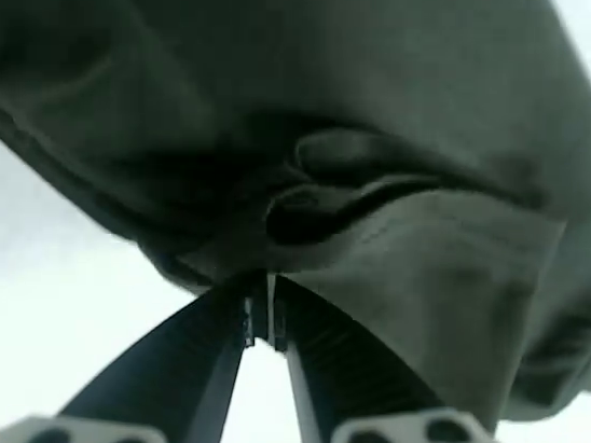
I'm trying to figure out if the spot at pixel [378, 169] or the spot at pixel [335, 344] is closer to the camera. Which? Looks like the spot at pixel [335, 344].
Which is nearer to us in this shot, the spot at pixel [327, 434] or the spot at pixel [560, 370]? The spot at pixel [327, 434], I think.
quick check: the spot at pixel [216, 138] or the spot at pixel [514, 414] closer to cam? That would be the spot at pixel [216, 138].
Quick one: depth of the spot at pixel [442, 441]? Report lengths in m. It's 0.074 meters away.
